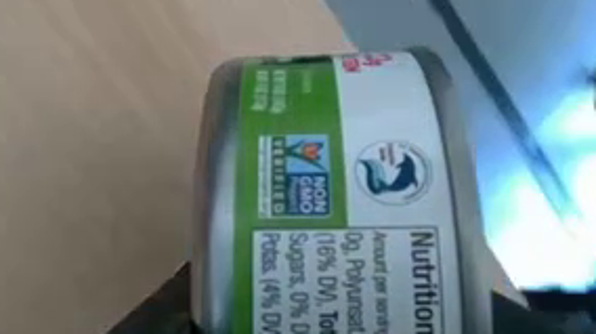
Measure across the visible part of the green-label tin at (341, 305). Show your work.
Actual span ≈ 3.5 cm
Endpoints: (194, 305), (490, 305)
Span in the image = 490 - 194 = 296 px
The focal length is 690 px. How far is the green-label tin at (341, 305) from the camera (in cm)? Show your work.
Depth = focal length · actual span / span in the image = 690 · 3.5 / 296 = 8.2 cm
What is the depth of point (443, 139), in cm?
9.0
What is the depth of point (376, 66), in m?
0.101
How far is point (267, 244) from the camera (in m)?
0.083
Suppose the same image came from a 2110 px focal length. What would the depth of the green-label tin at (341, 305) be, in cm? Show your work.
Depth = focal length · actual span / span in the image = 2110 · 3.5 / 296 = 24.9 cm
